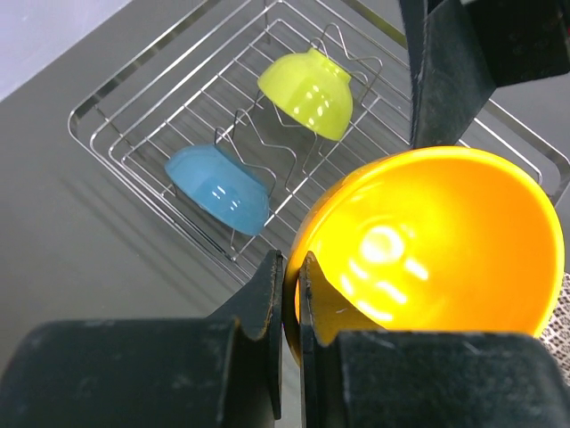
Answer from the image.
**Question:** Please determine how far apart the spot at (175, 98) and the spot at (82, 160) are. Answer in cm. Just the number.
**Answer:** 13.5

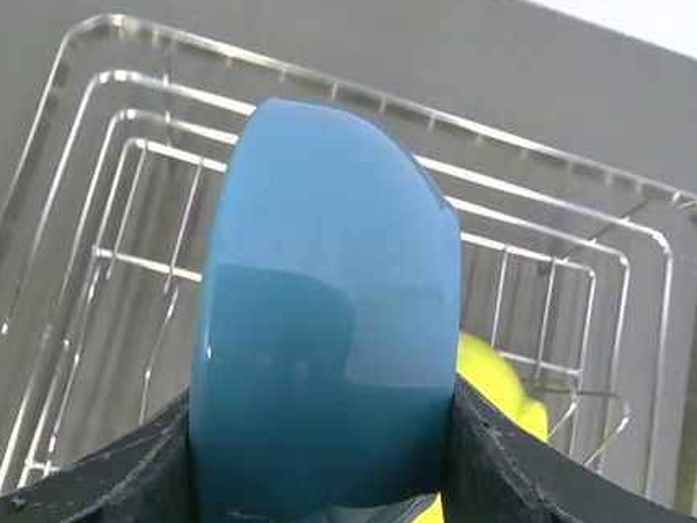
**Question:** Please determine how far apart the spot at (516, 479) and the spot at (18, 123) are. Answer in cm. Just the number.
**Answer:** 35.8

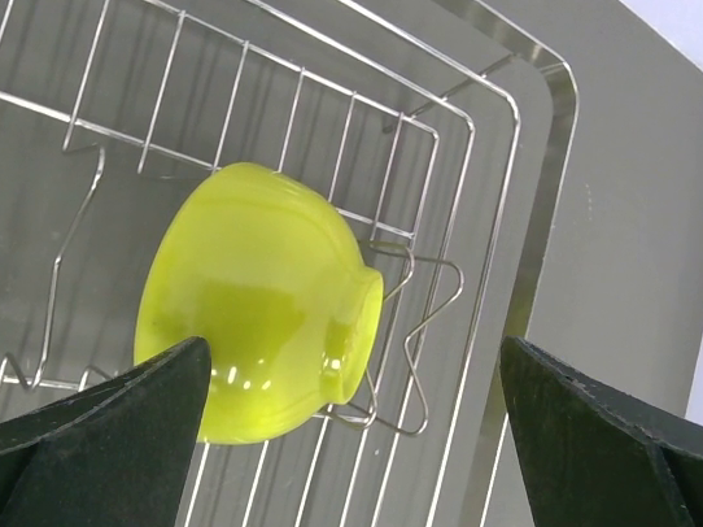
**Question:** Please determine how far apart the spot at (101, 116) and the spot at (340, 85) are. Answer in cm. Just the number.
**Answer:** 12.7

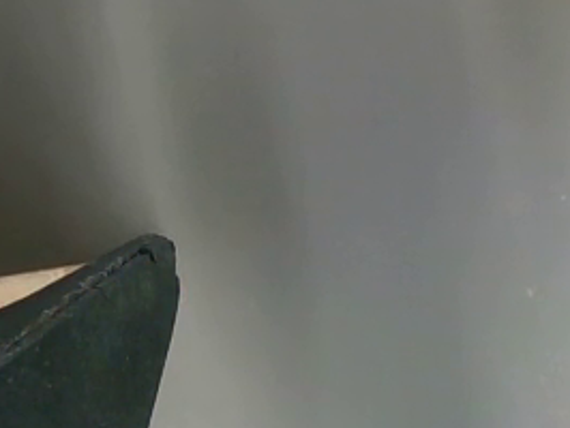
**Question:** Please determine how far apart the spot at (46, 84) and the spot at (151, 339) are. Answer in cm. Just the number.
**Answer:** 25.1

